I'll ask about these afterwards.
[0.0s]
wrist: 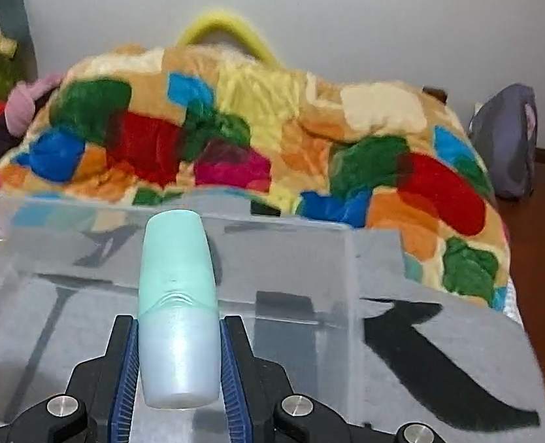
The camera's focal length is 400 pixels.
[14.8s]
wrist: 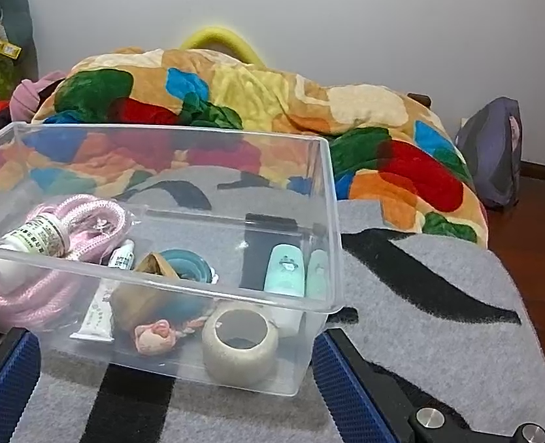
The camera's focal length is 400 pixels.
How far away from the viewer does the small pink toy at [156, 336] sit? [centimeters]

17.3 centimeters.

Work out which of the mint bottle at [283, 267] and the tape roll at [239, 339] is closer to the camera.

The tape roll.

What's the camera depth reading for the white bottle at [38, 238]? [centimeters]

19.8 centimeters.

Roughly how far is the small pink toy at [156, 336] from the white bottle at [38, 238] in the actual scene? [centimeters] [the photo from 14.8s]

9.2 centimeters.

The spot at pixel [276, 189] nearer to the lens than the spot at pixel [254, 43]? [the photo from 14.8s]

Yes.

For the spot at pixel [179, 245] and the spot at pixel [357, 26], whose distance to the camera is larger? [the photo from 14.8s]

The spot at pixel [357, 26].

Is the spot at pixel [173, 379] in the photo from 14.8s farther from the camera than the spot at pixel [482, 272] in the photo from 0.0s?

No.

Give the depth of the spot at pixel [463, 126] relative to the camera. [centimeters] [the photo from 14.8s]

165.2 centimeters.

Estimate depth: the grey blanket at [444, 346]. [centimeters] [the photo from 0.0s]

25.6 centimeters.

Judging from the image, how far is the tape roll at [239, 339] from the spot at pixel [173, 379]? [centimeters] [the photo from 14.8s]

5.3 centimeters.

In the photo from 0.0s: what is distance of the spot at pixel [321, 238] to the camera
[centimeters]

23.9 centimeters.

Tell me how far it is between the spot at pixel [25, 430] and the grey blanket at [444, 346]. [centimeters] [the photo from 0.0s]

26.4 centimeters.

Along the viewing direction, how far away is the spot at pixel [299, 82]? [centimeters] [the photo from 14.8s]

85.9 centimeters.

